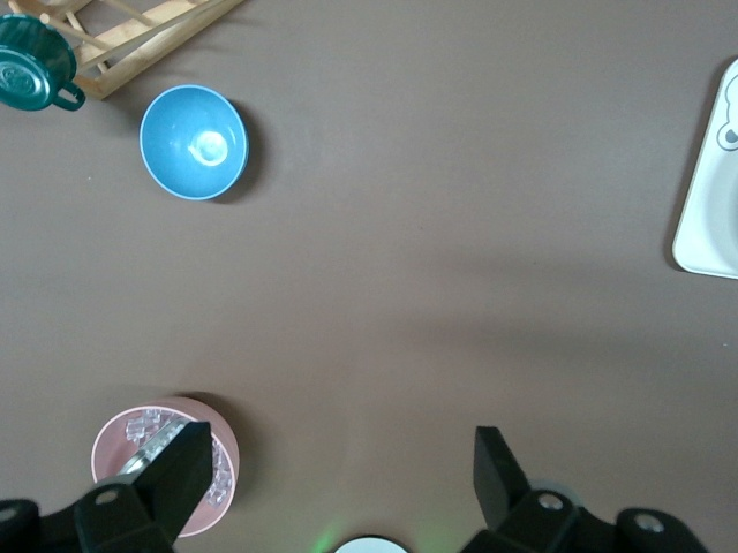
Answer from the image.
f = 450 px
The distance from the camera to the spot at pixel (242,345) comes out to 64.4 cm.
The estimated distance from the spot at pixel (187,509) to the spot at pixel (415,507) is 62.1 cm.
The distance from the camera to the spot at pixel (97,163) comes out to 60.7 cm.
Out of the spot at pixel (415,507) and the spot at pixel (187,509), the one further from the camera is the spot at pixel (415,507).
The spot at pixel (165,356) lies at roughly 65.6 cm from the camera.
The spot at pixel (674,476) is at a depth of 63.9 cm.
